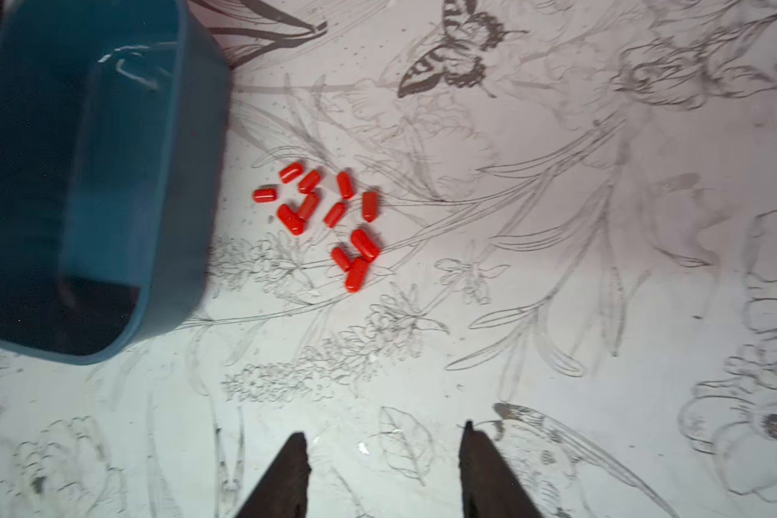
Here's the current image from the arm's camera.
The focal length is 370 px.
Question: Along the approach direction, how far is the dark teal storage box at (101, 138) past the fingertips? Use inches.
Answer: 10.3

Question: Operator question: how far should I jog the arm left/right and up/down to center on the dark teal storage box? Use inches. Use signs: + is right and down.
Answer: [-9.8, -0.7]

